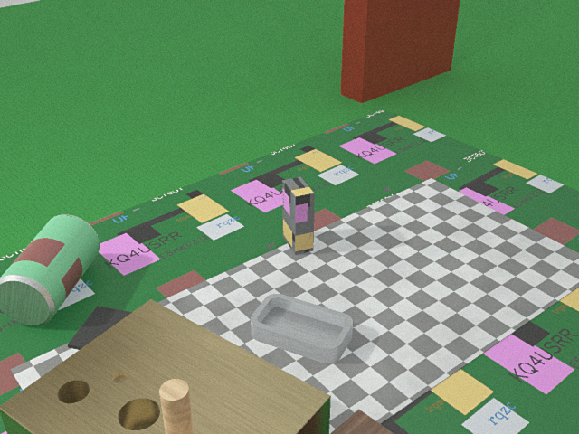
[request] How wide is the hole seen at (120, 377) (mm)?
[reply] Around 12 mm
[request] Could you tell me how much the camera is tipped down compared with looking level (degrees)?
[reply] Around 33 degrees
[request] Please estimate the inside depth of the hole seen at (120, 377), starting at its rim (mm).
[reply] Around 4 mm
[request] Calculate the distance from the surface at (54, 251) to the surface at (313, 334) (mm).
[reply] Around 285 mm
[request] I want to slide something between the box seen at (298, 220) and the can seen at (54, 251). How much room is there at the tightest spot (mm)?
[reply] Around 217 mm
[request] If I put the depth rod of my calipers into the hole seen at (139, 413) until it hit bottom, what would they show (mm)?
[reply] Around 31 mm
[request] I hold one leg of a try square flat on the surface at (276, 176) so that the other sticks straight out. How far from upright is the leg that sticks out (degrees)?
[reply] Around 0 degrees
